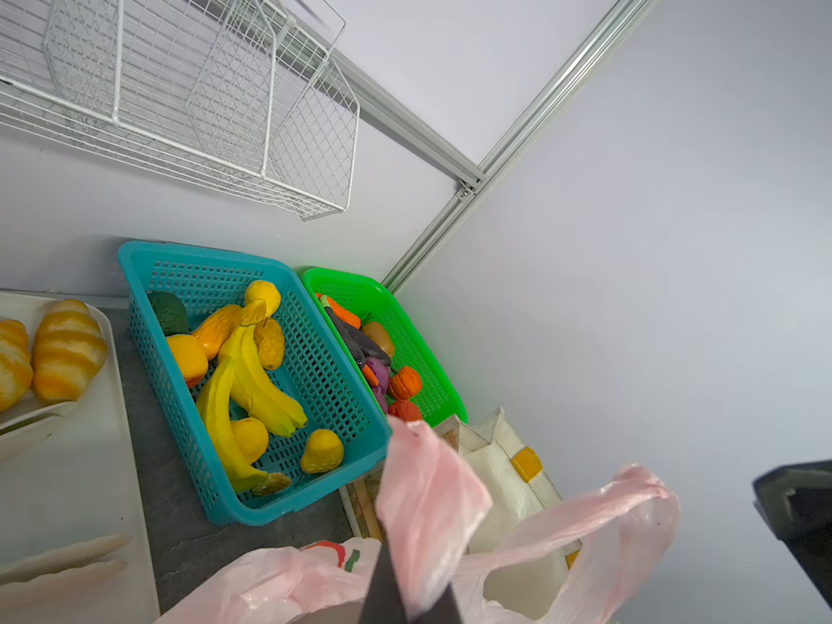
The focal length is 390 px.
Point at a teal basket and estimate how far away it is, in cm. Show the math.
Pixel: (143, 261)
Endpoints: (202, 247), (310, 504)
Size in the image = √((310 - 202)² + (504 - 247)²) = 279 px
True size ≈ 35.8 cm
Distance = focal length · true size / size in the image = 390 · 35.8 / 279 = 50.0 cm
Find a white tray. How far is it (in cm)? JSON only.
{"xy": [23, 504], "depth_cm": 33.6}
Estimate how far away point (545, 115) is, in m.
0.73
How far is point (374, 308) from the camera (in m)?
0.89
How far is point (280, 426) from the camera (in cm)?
51.4
